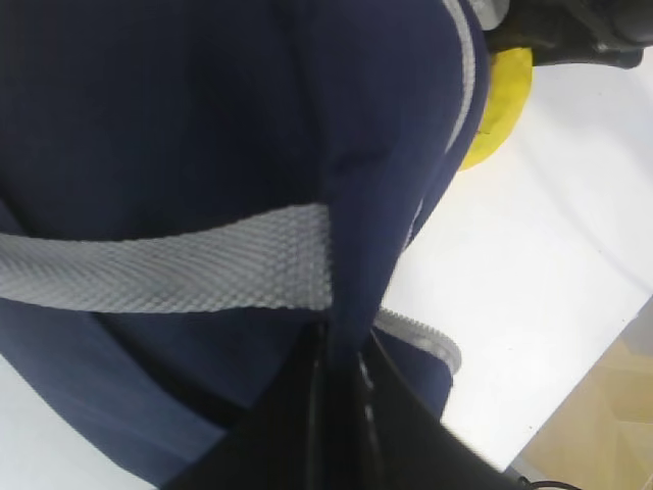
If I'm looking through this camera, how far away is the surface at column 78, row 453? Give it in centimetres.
24.9

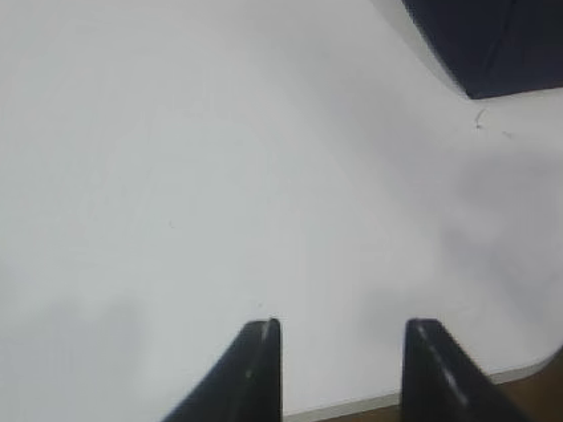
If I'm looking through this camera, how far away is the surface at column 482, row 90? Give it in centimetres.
47.6

